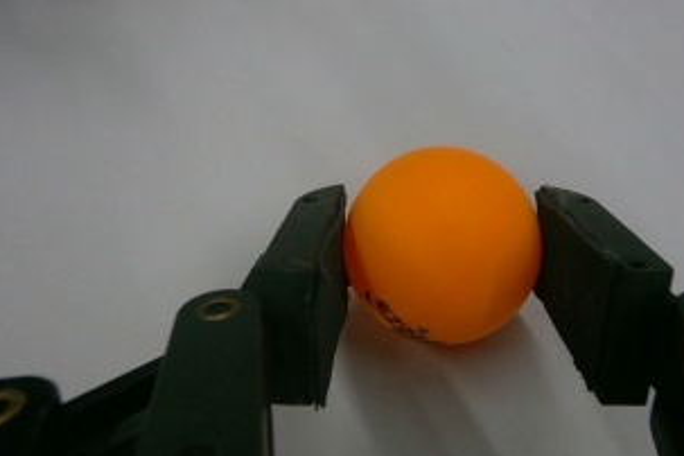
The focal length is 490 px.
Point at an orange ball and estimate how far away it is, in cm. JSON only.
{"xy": [443, 235], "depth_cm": 7.2}
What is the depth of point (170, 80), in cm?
14.4
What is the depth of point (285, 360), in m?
0.068
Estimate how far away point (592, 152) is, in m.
0.140
